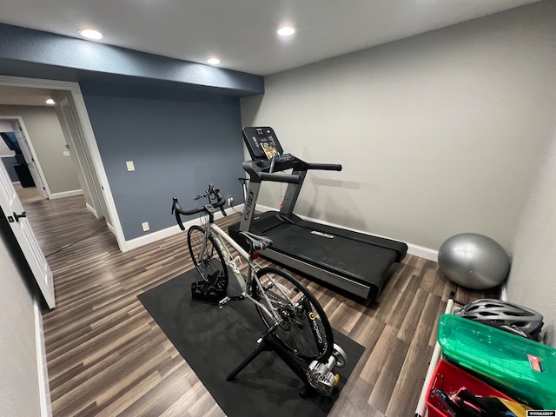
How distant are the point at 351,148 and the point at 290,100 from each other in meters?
1.27

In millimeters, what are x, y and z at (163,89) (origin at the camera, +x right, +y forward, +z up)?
(-1646, 3197, 1721)

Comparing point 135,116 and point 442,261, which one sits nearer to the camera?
point 442,261

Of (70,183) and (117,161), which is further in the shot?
(70,183)

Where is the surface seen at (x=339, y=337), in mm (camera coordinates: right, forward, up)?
(472, 1709, -994)

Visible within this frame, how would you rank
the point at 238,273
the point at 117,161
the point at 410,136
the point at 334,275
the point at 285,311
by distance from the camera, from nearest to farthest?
the point at 285,311 < the point at 238,273 < the point at 334,275 < the point at 410,136 < the point at 117,161

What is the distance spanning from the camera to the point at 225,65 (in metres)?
2.99

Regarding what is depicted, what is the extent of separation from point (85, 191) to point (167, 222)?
2.86 meters

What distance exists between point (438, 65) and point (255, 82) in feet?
8.00

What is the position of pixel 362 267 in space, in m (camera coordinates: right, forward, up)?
(0.82, 2.14, -0.57)

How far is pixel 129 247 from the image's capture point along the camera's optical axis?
3.22m

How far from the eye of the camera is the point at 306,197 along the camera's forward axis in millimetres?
3701

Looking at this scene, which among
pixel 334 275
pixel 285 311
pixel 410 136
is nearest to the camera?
pixel 285 311

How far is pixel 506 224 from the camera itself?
7.11ft

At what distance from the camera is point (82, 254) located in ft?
10.4

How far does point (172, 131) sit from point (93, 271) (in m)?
2.18

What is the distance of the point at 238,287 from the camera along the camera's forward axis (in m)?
2.33

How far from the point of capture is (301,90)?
10.8 ft

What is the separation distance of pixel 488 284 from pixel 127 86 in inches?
180

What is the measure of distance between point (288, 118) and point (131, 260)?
3081mm

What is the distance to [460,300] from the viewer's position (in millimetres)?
2039

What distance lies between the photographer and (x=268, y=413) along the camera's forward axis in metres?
1.27

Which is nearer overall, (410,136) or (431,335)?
(431,335)
